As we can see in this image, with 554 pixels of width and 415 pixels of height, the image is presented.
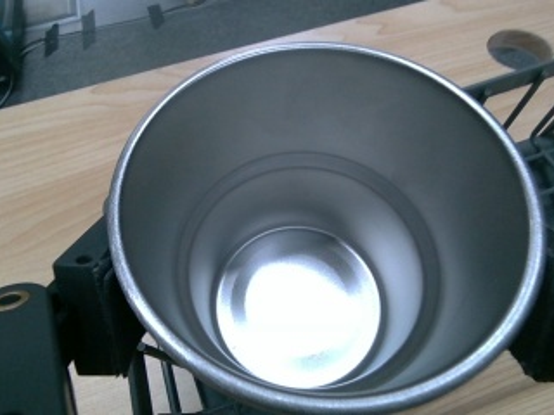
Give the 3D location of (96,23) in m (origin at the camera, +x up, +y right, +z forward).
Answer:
(0.672, -0.659, 1.345)

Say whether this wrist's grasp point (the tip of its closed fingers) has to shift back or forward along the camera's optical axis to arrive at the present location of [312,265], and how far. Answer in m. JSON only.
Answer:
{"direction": "forward", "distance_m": 0.022}

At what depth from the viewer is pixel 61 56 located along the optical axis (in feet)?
4.157

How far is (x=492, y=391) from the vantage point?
189mm

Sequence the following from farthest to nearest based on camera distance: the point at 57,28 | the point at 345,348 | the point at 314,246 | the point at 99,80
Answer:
1. the point at 57,28
2. the point at 99,80
3. the point at 314,246
4. the point at 345,348

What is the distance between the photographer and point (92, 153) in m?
0.272

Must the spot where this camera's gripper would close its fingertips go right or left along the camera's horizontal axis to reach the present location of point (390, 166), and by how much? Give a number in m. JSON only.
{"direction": "right", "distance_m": 0.021}

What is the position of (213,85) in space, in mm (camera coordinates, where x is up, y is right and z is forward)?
(25, -13, 78)

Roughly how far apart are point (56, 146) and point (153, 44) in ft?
3.776

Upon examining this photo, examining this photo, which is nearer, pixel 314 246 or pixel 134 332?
pixel 134 332

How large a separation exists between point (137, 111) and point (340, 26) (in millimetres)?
187

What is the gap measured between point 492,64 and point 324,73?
0.922ft

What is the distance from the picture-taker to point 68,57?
4.131ft

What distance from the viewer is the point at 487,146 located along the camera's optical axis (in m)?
0.071

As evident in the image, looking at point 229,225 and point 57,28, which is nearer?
point 229,225

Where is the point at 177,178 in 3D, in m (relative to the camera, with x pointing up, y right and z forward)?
(0.006, -0.022, 0.083)

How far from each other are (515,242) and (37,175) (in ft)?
0.963

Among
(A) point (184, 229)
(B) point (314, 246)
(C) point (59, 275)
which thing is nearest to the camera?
(C) point (59, 275)

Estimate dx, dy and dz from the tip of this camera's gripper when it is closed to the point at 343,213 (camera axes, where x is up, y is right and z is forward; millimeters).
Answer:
(0, 14, 10)

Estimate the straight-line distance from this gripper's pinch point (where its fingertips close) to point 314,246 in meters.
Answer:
0.028

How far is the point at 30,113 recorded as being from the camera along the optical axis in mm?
295

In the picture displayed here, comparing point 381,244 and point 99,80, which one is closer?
point 381,244

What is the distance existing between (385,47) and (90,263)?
310 mm

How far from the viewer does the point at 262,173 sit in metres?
0.104

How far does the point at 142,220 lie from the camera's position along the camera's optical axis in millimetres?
72

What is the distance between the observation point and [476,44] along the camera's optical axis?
1.014ft

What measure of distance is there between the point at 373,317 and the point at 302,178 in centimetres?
4.9
